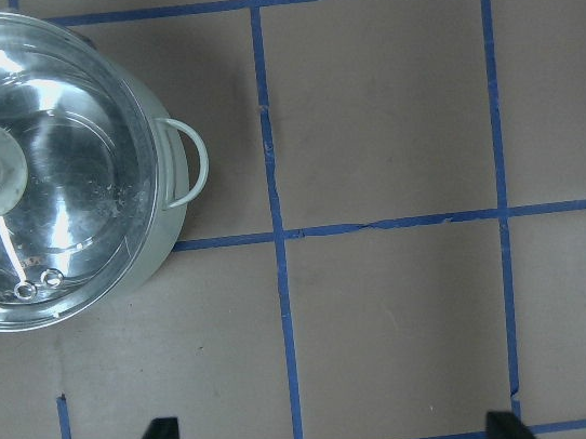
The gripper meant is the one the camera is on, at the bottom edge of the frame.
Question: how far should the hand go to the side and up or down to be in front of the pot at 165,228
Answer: 11.9 cm to the left, 4.6 cm up.

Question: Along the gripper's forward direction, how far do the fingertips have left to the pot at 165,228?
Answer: 26.7 cm.

